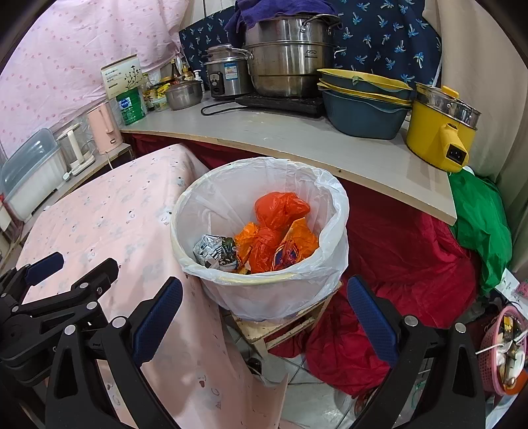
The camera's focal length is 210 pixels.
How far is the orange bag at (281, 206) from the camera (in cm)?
37.5
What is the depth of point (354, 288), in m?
0.097
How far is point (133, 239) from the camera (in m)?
0.270
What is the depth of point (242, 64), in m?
0.623
